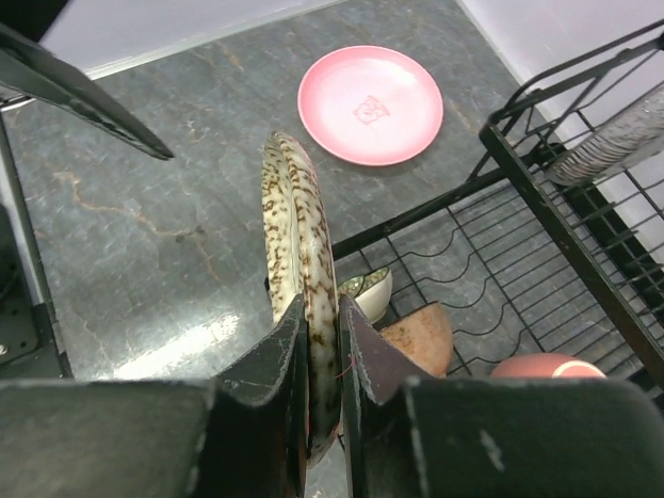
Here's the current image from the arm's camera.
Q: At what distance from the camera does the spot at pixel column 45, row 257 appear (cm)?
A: 49.9 cm
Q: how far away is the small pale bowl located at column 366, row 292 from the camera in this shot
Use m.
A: 0.413 m
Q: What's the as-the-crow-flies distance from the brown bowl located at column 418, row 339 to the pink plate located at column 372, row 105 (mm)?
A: 371 mm
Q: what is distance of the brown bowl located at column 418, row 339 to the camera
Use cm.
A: 35.5 cm
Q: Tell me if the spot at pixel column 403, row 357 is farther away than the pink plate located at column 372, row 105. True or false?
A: False
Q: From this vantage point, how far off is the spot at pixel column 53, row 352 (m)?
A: 0.461 m
